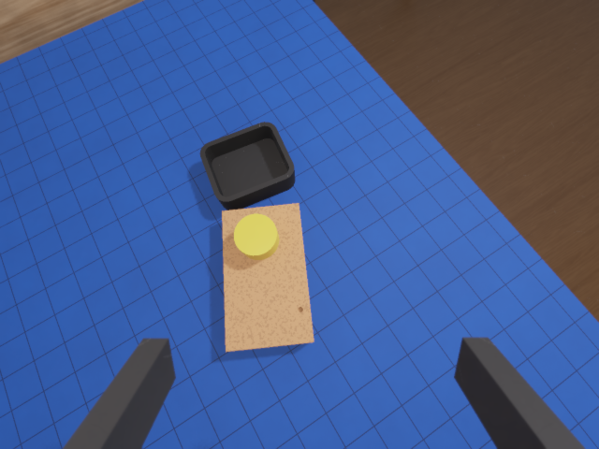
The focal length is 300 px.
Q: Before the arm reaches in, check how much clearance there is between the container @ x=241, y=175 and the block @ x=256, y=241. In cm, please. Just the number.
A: 0.7
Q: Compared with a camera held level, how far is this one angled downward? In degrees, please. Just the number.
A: 73
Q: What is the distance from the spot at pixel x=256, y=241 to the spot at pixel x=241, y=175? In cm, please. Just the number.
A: 9.3
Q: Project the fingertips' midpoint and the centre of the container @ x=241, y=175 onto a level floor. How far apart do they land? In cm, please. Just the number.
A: 16.7
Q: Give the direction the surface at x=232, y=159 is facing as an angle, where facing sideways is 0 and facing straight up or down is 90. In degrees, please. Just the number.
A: 90
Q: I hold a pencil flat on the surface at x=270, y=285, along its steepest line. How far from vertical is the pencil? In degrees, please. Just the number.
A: 90
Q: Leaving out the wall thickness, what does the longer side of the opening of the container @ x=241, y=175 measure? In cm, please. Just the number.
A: 7.0
